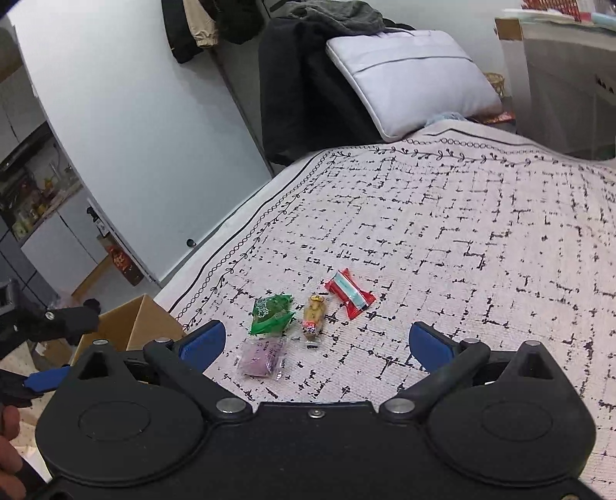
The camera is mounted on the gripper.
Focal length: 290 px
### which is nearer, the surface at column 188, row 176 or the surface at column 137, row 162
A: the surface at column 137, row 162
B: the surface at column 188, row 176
A

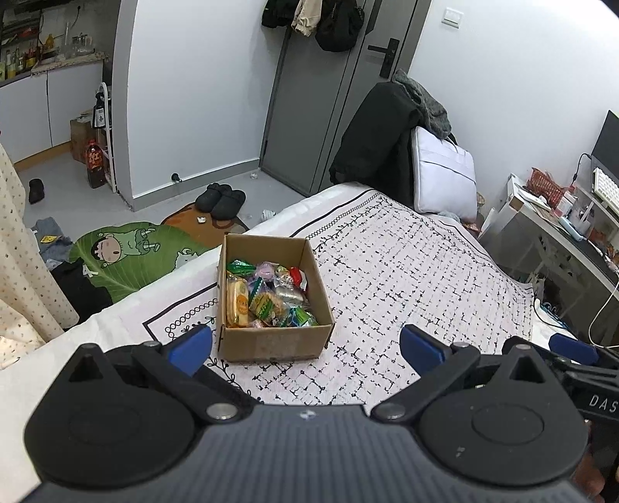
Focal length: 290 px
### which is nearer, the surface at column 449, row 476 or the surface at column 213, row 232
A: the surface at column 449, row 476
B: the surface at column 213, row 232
A

